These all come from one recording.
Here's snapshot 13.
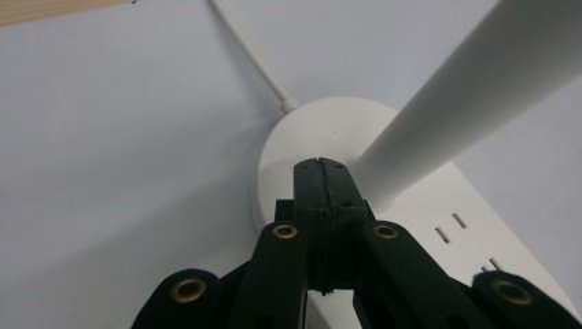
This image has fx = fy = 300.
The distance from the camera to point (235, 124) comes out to 16.9 cm.
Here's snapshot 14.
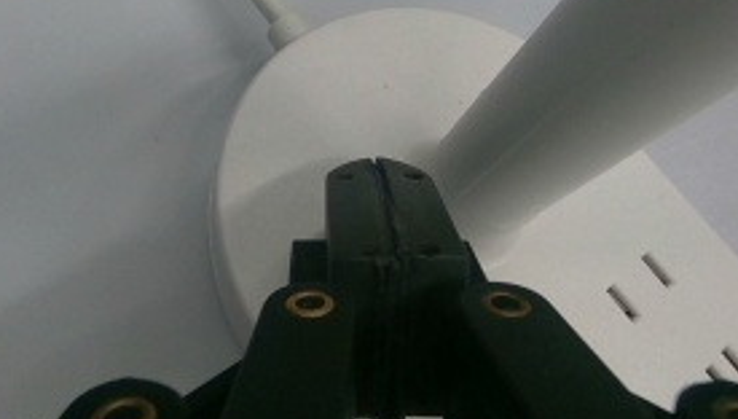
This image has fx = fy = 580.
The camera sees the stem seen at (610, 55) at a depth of 6.7 cm.
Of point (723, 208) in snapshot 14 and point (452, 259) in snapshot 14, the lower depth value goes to point (452, 259) in snapshot 14.
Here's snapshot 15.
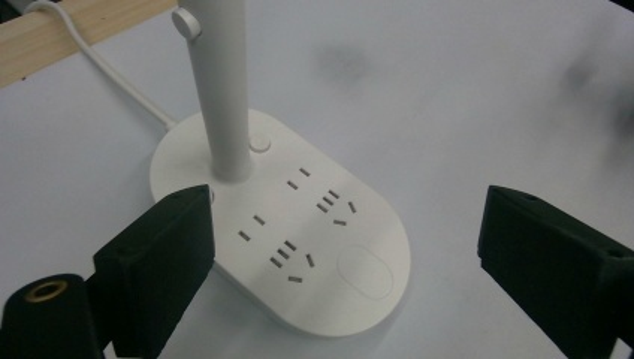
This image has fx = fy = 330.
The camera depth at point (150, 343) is 6.5 cm.
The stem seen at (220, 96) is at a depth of 13.5 cm.
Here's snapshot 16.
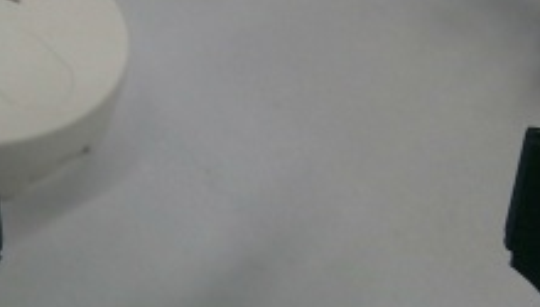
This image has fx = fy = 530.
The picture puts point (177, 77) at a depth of 22.1 cm.
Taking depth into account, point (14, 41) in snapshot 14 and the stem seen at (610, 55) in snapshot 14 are 13.9 cm apart.
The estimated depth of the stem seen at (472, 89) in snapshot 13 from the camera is 6.6 cm.
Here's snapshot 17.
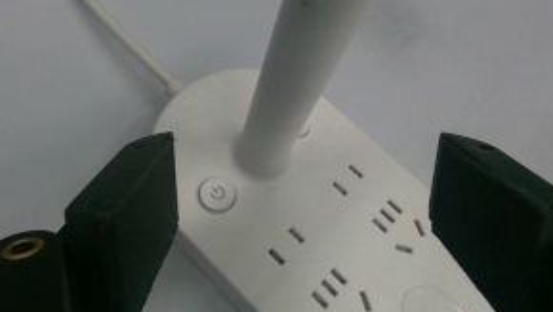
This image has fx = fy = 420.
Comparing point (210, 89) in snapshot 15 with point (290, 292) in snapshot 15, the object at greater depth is point (290, 292) in snapshot 15.
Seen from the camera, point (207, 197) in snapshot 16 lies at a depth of 19.2 cm.
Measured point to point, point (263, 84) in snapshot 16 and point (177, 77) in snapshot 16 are 4.0 cm apart.
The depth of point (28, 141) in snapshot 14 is 13.1 cm.
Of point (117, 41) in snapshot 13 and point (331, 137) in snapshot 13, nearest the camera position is point (331, 137) in snapshot 13.
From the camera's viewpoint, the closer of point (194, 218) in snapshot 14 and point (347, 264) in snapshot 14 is point (347, 264) in snapshot 14.
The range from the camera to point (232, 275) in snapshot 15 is 17.7 cm.
